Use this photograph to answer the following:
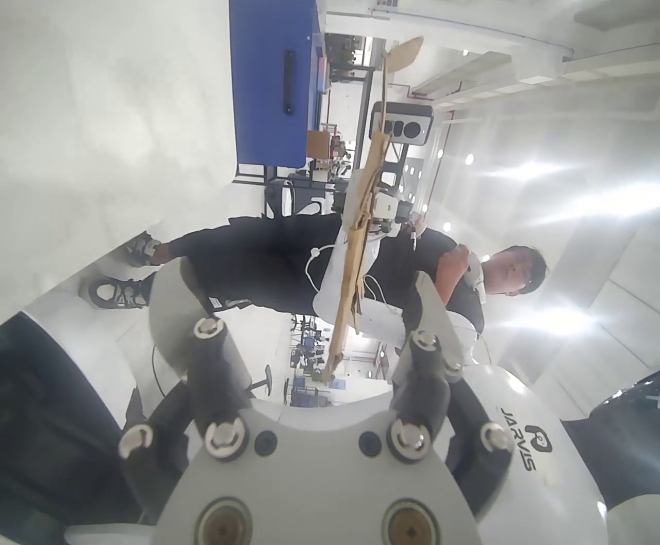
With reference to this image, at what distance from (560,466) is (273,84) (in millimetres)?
862

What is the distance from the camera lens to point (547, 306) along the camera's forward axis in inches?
174.18

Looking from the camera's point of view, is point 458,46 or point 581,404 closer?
point 581,404

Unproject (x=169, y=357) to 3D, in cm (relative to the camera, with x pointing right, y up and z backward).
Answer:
(-4.6, -2.6, -7.4)

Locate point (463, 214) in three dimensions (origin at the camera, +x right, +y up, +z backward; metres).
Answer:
(3.712, 1.494, -6.307)

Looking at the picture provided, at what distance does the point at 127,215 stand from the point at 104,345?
0.574m

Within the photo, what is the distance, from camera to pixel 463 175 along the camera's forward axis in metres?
6.375

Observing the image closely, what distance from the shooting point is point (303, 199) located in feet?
11.474

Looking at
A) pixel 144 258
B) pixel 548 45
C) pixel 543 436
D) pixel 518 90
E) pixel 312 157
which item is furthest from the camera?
pixel 518 90

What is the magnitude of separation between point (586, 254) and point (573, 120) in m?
2.406

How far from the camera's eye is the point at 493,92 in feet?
17.224

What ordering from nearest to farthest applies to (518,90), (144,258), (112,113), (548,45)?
(112,113) < (144,258) < (548,45) < (518,90)

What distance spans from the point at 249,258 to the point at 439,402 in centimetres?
80.2

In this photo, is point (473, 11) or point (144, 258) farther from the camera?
point (473, 11)

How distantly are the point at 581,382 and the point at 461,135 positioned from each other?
243.68 inches

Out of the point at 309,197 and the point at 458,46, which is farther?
the point at 458,46

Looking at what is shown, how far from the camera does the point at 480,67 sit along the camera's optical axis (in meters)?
5.277

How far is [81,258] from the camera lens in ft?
0.722

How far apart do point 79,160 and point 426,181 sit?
8.363 m

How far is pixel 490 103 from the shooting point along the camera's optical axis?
5611 mm

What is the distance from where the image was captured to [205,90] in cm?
40.5

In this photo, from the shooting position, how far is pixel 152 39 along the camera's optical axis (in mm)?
265

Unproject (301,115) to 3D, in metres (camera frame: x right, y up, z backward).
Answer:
(-0.051, 0.413, -0.643)
